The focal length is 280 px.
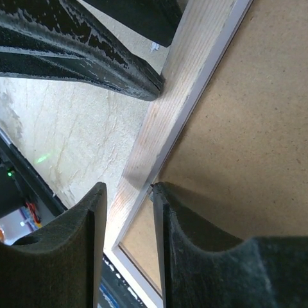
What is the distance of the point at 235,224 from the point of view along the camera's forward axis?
0.126 m

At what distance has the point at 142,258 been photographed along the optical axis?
206 millimetres

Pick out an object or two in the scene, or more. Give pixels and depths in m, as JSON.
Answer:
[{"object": "board", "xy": [304, 128], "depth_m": 0.090}, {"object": "wood rail", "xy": [183, 83], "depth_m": 0.102}]

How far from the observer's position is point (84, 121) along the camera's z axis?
0.661 feet

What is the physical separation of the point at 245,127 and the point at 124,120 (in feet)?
0.273

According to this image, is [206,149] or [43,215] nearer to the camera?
[206,149]

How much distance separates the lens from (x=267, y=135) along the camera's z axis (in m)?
0.099

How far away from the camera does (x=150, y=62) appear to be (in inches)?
5.22

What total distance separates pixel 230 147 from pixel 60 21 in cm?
7.5

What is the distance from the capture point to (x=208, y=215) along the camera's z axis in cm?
13.6

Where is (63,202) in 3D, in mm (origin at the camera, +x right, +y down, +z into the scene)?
(-103, 54, 310)

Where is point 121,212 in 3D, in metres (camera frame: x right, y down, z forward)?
(-0.021, 0.038, 0.181)

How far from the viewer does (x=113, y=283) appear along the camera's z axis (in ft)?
0.970

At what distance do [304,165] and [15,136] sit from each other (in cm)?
33.4

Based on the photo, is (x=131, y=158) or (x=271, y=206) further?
(x=131, y=158)

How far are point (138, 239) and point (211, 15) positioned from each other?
15.4 centimetres

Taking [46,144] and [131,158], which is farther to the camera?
[46,144]

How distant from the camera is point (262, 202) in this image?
0.111 m
